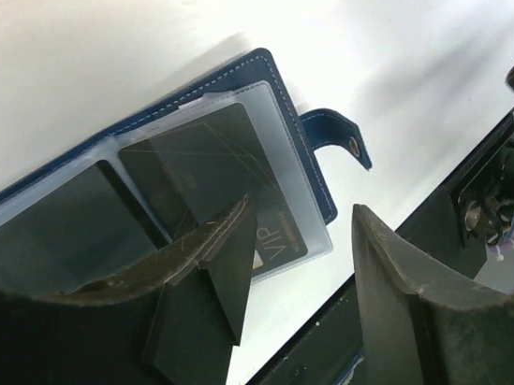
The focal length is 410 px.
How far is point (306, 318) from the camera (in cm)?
26.3
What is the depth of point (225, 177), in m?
0.172
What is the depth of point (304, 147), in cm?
18.7
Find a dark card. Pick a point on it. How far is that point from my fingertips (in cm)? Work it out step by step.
Where the fingertips would meet: pixel (301, 210), depth ≈ 14.9 cm
Dark card: pixel (197, 165), depth ≈ 16.7 cm
Forward = object depth − fingertip depth = 16.7 − 14.9 = 1.8 cm
Right of the fingertips ≈ -4.4 cm
Down from the fingertips ≈ -1.6 cm
Total distance = √(forward² + right² + down²) = √(1.8² + (-4.4)² + (-1.6)²) = 5.0 cm
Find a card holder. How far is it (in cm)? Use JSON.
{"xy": [89, 164], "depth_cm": 14.9}
